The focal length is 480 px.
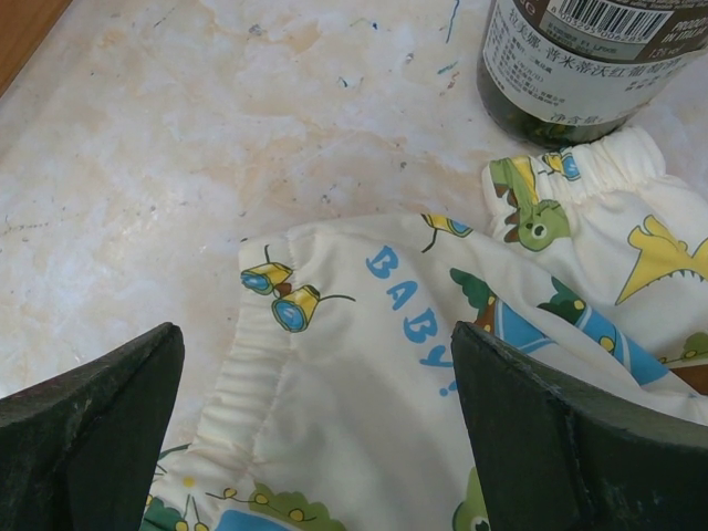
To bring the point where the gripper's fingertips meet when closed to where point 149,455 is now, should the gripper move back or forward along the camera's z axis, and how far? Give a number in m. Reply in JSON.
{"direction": "back", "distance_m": 0.030}

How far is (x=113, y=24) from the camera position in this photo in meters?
0.266

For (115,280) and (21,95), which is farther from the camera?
(21,95)

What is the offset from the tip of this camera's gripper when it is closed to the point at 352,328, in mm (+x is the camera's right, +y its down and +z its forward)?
(11, 5, 54)

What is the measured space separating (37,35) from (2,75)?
30 mm

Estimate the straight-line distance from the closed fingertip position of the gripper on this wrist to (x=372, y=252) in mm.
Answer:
60

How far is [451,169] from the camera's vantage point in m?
0.235

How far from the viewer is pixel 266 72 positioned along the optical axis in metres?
0.252

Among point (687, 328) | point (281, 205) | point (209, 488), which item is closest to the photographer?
point (209, 488)

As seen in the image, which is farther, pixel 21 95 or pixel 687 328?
pixel 21 95

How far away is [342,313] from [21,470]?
145 mm

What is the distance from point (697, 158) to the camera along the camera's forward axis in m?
0.223

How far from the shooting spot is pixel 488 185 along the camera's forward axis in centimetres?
21.8

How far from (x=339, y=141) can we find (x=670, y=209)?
0.149 m

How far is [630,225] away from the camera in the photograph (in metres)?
0.196

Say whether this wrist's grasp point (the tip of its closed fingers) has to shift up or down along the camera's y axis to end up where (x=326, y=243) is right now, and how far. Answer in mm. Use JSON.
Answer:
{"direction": "up", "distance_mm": 31}

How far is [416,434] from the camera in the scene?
6.73 inches

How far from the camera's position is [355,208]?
0.238 m

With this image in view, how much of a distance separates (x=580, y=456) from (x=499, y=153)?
0.591 ft

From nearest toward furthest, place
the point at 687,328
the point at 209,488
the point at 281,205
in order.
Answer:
the point at 209,488
the point at 687,328
the point at 281,205

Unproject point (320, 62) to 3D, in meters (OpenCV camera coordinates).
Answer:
(-0.018, -0.106, 0.249)

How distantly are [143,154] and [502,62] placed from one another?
0.609 feet

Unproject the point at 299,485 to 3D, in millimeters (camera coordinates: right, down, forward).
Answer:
(-19, 77, 165)

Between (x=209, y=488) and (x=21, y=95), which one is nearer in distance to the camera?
(x=209, y=488)

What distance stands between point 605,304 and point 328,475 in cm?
12.4

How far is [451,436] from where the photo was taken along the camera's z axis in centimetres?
16.7

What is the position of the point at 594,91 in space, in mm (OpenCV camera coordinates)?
(82, -60, 167)
